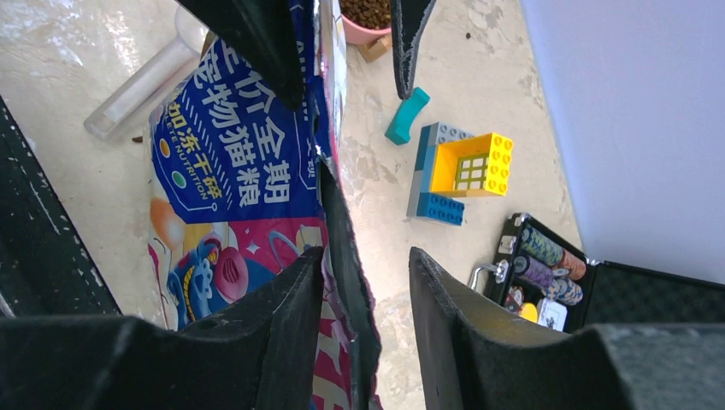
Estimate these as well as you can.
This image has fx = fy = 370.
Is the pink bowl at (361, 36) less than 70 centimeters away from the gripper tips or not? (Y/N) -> Y
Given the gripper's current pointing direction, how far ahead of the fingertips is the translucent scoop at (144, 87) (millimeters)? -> 220 millimeters
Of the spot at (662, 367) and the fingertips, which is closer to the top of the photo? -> the fingertips
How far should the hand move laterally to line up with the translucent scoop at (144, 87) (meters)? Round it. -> left by 0.20 meters
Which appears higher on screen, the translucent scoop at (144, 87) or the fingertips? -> the translucent scoop at (144, 87)
